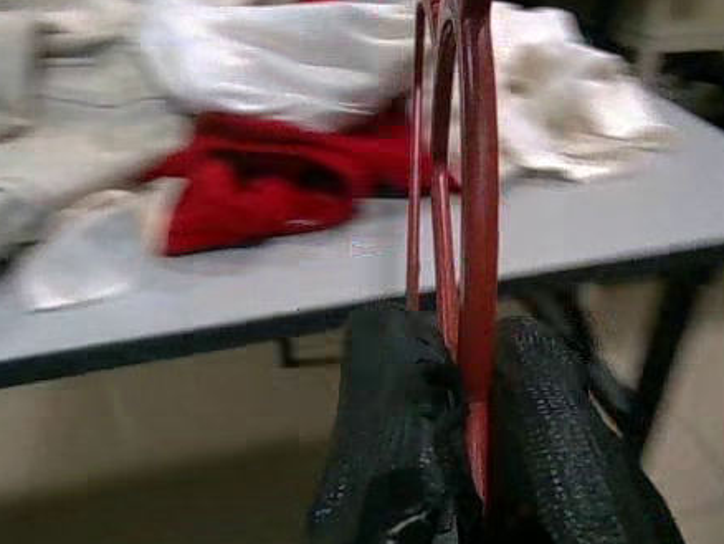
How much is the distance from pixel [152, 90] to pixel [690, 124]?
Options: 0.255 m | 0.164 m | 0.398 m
0.398 m
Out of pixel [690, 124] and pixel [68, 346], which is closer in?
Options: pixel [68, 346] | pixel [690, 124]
pixel [68, 346]
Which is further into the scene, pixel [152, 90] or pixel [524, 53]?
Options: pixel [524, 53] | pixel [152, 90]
pixel [524, 53]
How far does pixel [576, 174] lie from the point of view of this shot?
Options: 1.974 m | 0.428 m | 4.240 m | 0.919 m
0.428 m
